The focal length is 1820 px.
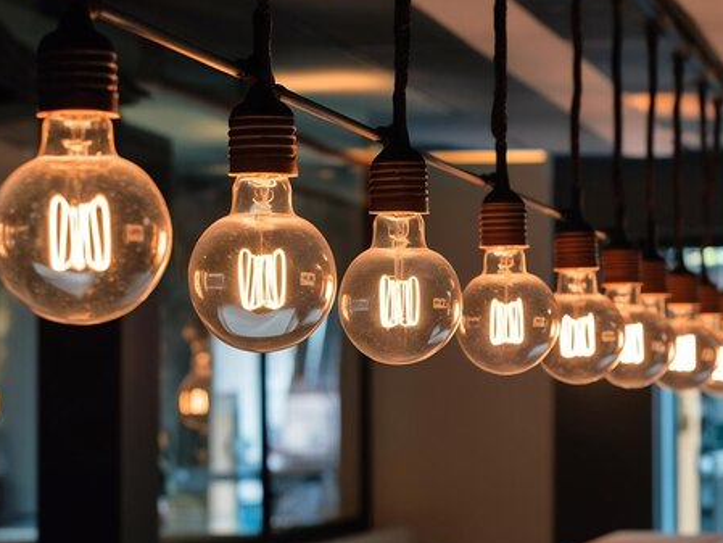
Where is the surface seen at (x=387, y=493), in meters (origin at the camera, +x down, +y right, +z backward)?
(1.11, 0.13, -9.12)

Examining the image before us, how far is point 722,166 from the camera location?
8.49 metres

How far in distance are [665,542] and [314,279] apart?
412 centimetres

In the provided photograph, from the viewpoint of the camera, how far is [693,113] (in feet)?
25.1

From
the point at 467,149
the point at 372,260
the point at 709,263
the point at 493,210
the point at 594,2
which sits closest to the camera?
the point at 372,260

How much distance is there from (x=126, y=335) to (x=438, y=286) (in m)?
3.37

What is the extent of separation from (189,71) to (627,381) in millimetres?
2816

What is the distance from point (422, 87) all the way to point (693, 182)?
7.04ft

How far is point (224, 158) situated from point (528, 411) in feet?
10.0

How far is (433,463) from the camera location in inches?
362

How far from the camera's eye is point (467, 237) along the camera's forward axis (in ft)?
30.0

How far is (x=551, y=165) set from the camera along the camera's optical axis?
9.14 m

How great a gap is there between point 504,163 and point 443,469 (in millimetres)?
6295

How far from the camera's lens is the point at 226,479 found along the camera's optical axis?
6843mm

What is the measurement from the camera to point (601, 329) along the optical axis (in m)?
3.20

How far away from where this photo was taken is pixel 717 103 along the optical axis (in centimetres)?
663

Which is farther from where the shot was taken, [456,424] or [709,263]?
[709,263]

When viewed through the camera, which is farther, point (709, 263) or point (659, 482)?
point (709, 263)

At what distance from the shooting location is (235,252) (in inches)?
71.6

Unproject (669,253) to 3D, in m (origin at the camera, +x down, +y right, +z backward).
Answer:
(-0.09, 1.60, -9.42)

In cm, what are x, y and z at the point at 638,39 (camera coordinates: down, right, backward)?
(-75, 90, -589)

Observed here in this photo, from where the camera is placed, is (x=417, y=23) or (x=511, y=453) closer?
(x=417, y=23)

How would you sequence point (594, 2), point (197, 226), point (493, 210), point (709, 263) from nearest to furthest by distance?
point (493, 210)
point (594, 2)
point (197, 226)
point (709, 263)
